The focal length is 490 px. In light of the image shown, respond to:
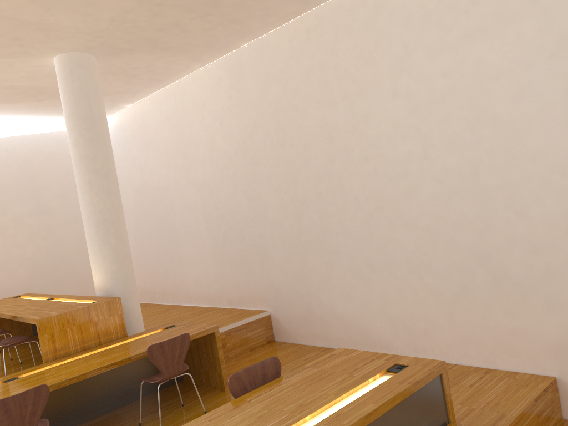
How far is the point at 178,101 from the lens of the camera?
22.1ft

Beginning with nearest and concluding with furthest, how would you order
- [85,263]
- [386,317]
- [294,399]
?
1. [294,399]
2. [386,317]
3. [85,263]

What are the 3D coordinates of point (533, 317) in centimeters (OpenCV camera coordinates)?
(186, 78, 367)

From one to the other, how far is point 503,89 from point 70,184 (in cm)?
684

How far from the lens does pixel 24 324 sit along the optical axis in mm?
6962

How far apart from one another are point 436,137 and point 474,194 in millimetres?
560

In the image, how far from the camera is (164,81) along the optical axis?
6.66 m

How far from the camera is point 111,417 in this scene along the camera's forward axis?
433 cm

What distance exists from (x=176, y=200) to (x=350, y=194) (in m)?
3.25

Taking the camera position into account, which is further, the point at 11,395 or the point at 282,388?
the point at 11,395

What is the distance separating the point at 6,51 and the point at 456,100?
14.1ft

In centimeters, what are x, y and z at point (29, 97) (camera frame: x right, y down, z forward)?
(-336, -152, 651)

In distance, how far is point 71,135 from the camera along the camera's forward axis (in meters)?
5.16

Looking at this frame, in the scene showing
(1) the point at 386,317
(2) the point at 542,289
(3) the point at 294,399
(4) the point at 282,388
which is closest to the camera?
(3) the point at 294,399

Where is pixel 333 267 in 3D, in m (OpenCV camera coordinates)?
(0.51, 0.56, 5.07)

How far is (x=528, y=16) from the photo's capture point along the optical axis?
3.42 m

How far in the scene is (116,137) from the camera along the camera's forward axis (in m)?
8.27

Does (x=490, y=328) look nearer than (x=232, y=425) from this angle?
No

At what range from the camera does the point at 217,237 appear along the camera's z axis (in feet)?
21.4

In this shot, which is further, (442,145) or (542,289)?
(442,145)

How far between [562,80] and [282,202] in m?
2.99

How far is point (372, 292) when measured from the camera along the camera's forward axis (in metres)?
4.75

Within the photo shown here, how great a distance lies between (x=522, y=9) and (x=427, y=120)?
3.41 feet
